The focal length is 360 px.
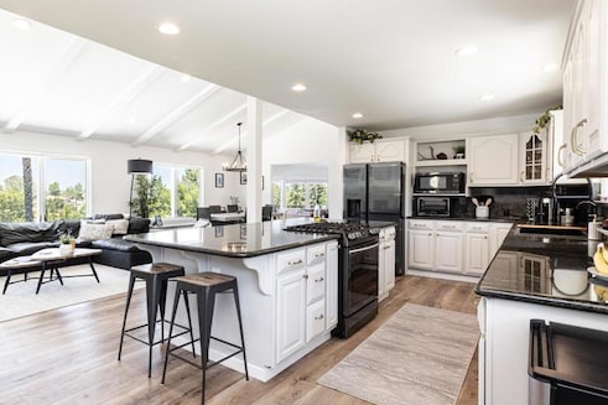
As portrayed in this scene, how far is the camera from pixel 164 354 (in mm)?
2702

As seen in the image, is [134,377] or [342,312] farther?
[342,312]

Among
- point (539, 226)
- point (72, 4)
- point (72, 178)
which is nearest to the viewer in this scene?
point (72, 4)

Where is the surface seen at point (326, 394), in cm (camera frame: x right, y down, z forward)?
(13, 123, 230)

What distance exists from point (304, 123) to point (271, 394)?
22.8 ft

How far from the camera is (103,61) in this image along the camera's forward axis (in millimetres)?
4953

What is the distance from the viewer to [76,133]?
6823 millimetres

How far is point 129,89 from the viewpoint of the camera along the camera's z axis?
5.77 m

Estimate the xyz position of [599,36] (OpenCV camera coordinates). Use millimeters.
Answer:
(949, -536, 1273)

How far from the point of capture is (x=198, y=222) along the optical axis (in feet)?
26.3

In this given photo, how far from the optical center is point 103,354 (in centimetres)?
265

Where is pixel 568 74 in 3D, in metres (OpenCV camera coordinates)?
(1.41, -0.68, 2.09)

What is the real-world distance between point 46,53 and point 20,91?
108 cm

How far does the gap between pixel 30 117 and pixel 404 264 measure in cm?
672

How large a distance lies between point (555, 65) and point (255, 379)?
145 inches

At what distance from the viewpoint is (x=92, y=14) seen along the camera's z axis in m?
2.17

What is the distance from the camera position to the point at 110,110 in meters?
6.18

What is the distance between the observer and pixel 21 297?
3941mm

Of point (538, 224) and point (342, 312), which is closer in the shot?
point (342, 312)

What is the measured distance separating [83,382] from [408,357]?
7.75 ft

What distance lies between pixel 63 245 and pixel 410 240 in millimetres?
5036

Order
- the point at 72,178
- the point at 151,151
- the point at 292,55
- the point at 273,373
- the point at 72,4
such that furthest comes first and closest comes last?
the point at 151,151, the point at 72,178, the point at 292,55, the point at 273,373, the point at 72,4

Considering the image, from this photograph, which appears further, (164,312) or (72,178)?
(72,178)
